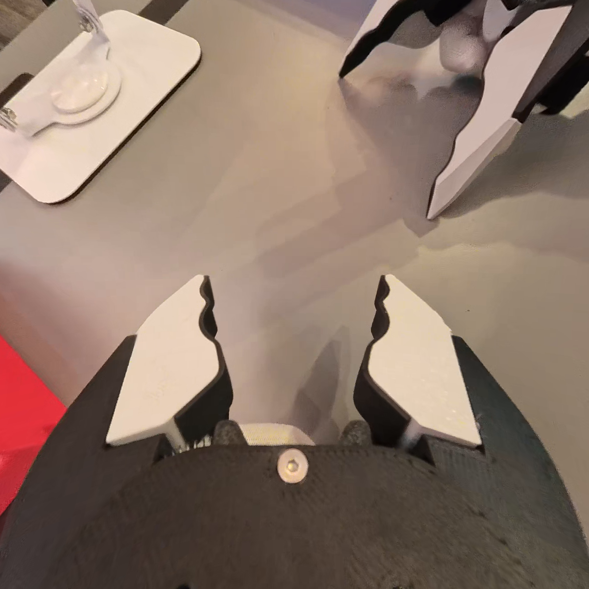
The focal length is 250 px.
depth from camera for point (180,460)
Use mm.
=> Point (180,460) sits about 50 mm away.
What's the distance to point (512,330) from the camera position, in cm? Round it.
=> It's 16 cm away.
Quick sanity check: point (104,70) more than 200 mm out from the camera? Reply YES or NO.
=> YES.
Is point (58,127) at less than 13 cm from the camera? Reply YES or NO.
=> NO.
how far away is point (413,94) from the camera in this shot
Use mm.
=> The camera is 211 mm from point (413,94).
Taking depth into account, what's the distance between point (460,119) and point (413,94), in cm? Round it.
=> roughly 5 cm
